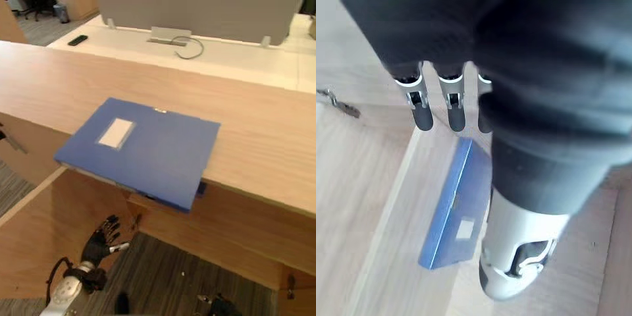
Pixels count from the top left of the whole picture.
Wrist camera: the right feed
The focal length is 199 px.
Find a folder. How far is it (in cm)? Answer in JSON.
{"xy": [449, 220], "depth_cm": 43.5}
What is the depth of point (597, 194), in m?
0.51
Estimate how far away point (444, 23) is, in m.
0.05
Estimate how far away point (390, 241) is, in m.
0.34
